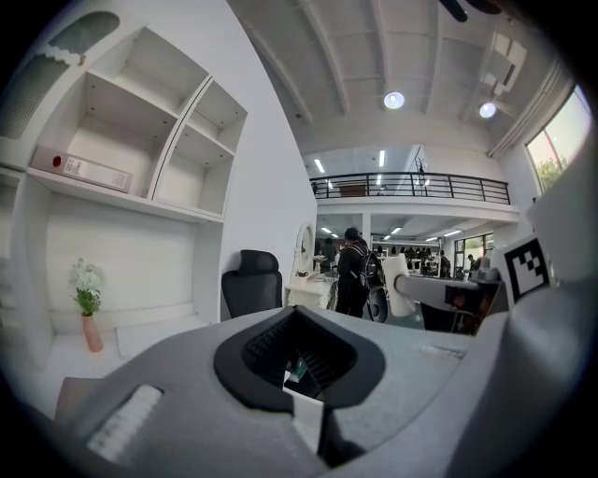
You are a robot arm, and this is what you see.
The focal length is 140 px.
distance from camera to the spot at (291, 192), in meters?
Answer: 1.63
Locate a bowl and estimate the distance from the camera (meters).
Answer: no bowl in view
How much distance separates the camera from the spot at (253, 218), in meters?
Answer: 1.07
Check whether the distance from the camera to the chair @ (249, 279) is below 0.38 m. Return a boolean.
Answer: false
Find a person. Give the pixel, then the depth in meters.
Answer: (353, 275), 1.60 m
